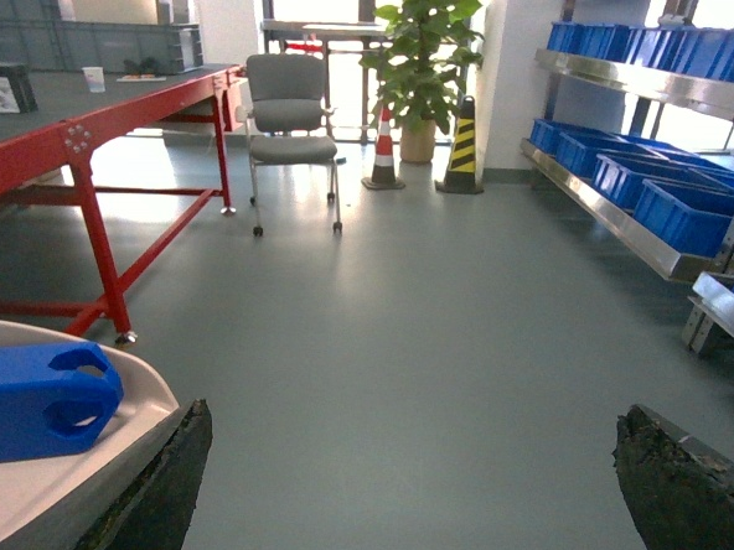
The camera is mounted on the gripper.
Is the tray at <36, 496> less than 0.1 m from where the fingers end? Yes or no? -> no
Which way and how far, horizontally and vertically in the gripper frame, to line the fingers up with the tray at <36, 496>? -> left by 0.172 m and down by 0.130 m
